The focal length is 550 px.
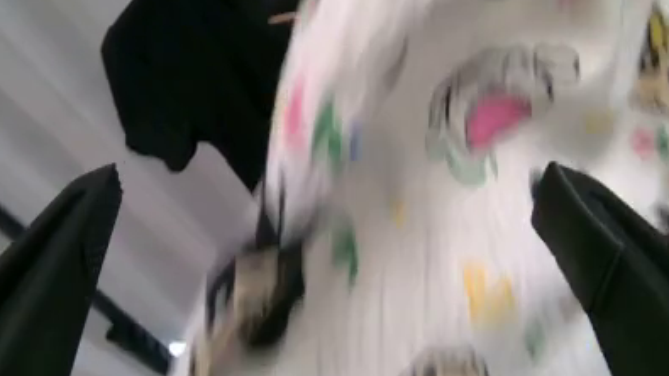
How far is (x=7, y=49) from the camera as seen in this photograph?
79.0 cm

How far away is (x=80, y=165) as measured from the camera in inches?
37.24

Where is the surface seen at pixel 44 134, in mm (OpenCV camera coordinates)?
(-489, -89, 888)

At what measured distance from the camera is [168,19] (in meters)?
0.630

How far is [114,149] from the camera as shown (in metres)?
0.987

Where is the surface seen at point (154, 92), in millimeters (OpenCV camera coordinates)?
(-236, -124, 705)

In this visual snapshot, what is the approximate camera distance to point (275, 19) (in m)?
0.620

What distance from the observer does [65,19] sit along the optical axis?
0.832 metres

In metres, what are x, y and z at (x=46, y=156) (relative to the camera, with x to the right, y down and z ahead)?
(-0.494, -0.053, 0.903)

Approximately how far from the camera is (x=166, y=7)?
620 mm

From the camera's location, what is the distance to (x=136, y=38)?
0.652 m

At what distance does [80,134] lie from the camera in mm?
931
